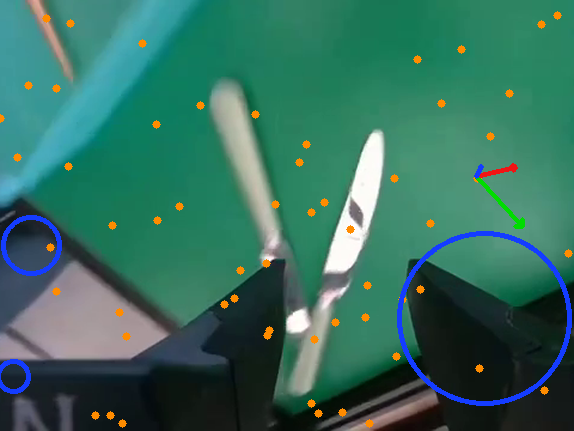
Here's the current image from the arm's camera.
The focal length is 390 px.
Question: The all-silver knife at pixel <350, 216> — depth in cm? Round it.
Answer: 24

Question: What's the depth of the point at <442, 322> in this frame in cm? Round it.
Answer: 8

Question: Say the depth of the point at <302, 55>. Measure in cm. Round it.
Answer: 20

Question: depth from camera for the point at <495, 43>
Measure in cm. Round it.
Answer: 18

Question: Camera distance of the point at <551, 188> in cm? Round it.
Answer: 20

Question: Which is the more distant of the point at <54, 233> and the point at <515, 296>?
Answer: point at <54, 233>

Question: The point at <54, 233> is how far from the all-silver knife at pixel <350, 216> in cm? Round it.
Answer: 22

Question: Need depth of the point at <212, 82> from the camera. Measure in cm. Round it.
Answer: 22

